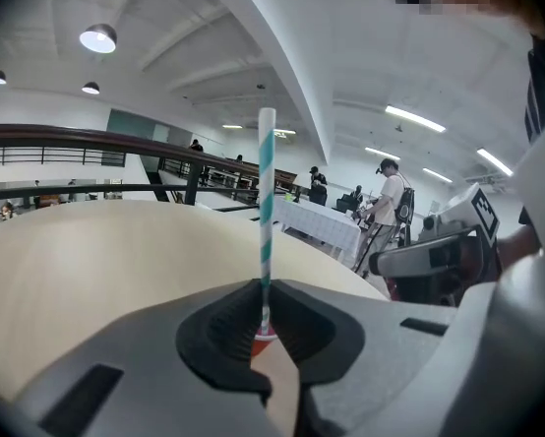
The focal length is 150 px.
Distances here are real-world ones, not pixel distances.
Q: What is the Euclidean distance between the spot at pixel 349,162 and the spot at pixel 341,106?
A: Roughly 2629 mm.
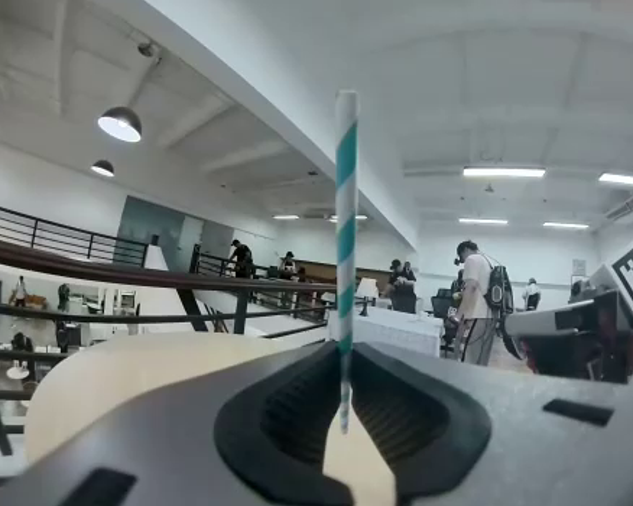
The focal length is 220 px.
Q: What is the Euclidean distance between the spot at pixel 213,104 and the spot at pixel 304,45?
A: Roughly 2615 mm.
